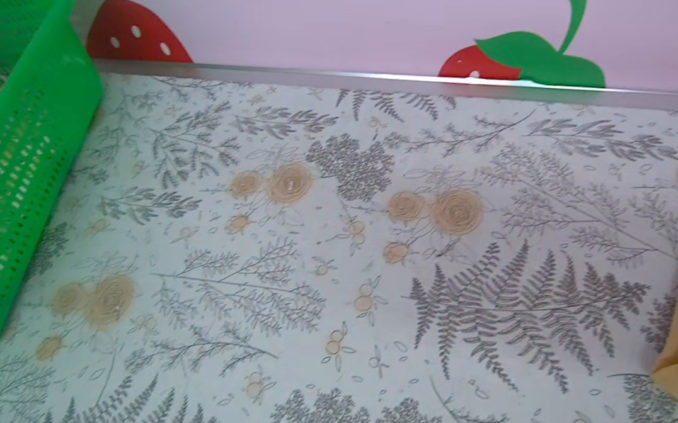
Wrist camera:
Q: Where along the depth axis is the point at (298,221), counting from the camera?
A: It's 36.1 cm away.
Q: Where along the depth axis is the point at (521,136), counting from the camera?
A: It's 35.1 cm away.
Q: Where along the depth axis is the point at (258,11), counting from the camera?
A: It's 44.5 cm away.
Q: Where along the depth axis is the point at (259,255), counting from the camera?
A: It's 35.3 cm away.
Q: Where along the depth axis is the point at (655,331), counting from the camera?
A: It's 24.9 cm away.
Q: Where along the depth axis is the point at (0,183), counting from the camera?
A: It's 36.8 cm away.
